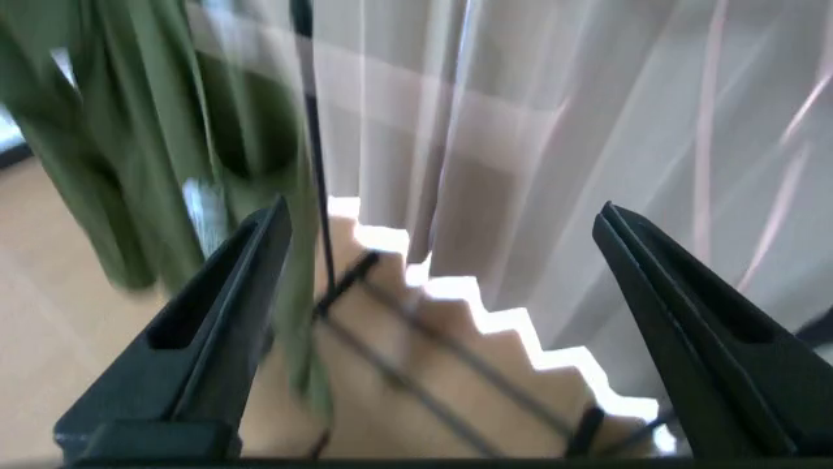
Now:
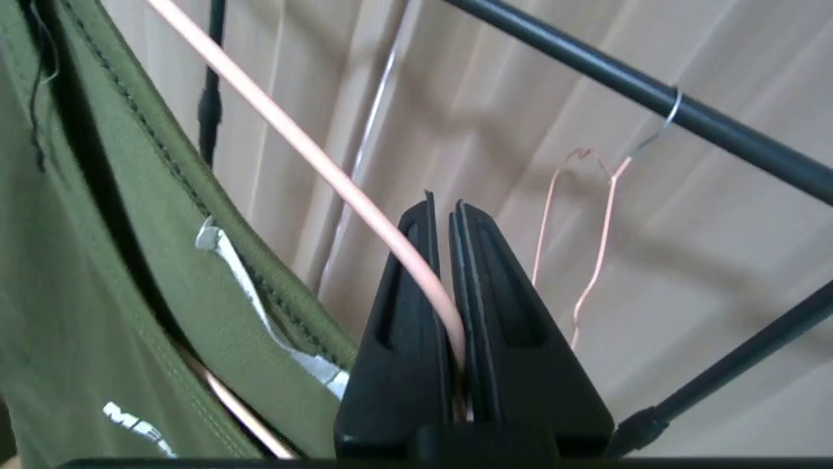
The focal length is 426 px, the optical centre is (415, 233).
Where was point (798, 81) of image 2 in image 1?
out of view
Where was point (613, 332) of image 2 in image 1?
[804, 205]
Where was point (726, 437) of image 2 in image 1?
out of view
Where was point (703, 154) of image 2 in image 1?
out of view
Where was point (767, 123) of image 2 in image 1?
out of view
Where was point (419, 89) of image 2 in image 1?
out of view
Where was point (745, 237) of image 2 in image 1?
out of view
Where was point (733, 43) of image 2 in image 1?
out of view
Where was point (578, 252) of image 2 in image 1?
[752, 105]
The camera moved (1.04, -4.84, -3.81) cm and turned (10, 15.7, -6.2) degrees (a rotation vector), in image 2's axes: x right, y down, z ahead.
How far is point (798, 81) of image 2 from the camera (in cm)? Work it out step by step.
Match in image 1: out of view, so can't triangulate
Estimated depth ~ 44.6 cm
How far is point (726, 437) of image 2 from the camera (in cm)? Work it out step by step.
Match in image 1: out of view, so can't triangulate
Estimated depth ~ 77.4 cm
